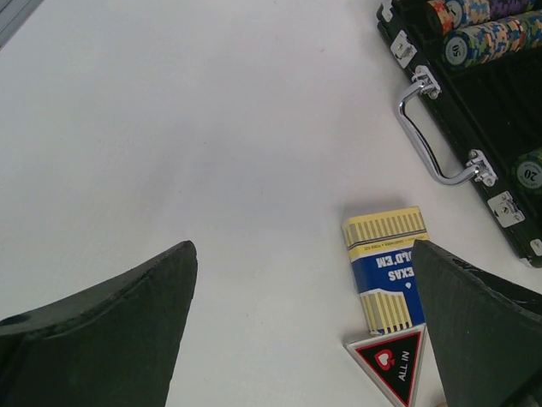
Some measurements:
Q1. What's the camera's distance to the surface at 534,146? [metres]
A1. 0.342 metres.

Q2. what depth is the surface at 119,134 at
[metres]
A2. 0.307 metres.

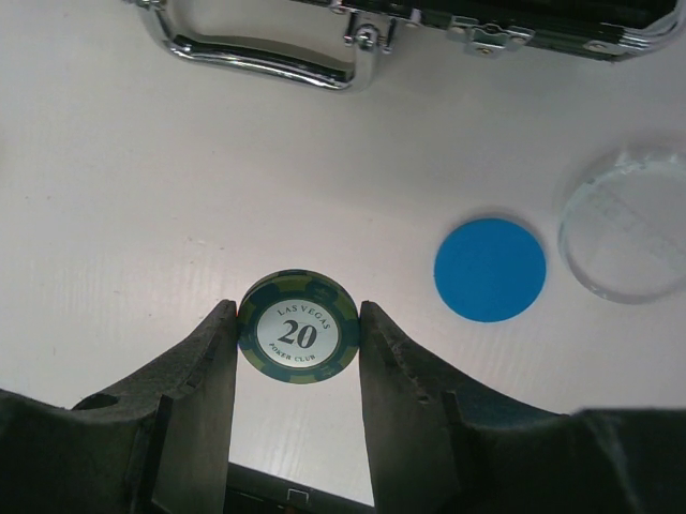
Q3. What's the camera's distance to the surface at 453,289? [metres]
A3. 0.228 metres.

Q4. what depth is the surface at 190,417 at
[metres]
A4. 0.070 metres.

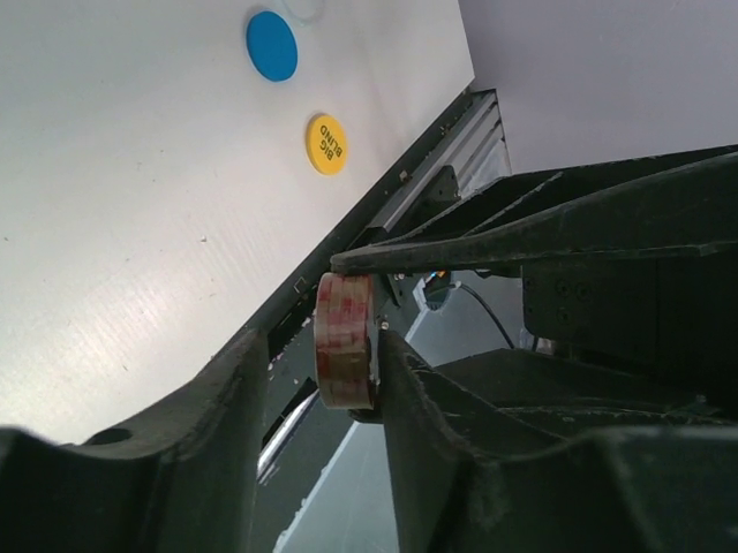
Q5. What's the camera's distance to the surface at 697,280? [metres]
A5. 0.141 metres.

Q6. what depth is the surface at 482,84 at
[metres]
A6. 0.762 metres.

